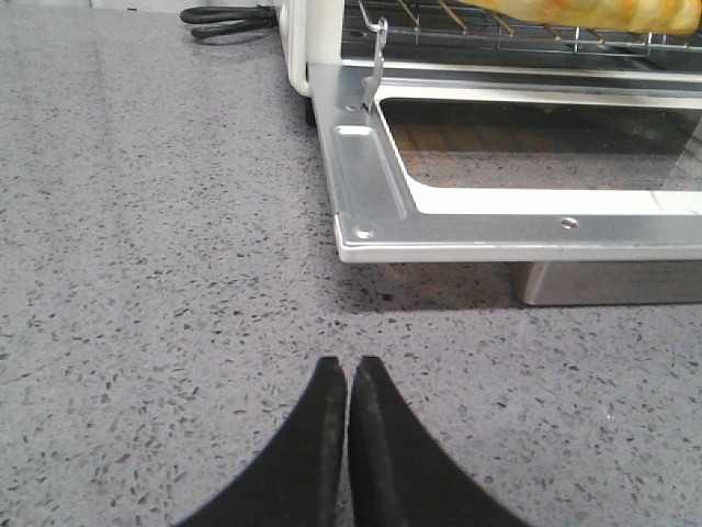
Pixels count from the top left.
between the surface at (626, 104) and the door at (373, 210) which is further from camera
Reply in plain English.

That would be the surface at (626, 104).

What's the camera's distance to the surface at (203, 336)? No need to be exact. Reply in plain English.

That's 184 mm.

